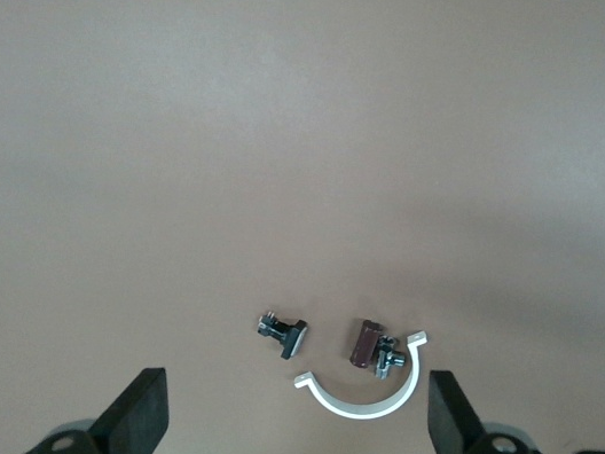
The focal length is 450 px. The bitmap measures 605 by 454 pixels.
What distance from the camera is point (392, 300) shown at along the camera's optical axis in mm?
613

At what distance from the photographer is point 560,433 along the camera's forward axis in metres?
0.62

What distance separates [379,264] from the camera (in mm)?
606

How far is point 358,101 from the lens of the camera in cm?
57.0

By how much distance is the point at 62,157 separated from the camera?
640 mm

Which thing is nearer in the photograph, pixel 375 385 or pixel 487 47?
pixel 487 47

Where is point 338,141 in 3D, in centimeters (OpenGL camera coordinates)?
(4.8, 11.2, -58.3)

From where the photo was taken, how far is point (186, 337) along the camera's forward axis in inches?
26.25

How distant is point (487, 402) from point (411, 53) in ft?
1.62

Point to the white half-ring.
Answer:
(366,412)

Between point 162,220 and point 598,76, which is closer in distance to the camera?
point 598,76

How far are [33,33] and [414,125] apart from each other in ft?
1.72

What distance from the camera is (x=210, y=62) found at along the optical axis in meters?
0.59

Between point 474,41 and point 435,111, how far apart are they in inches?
3.75

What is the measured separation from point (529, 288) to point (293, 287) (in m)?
0.32

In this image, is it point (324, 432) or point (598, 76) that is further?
point (324, 432)

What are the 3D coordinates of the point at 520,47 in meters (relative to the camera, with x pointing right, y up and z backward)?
(0.269, 0.221, -0.531)

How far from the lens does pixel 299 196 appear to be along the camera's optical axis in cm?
60.4
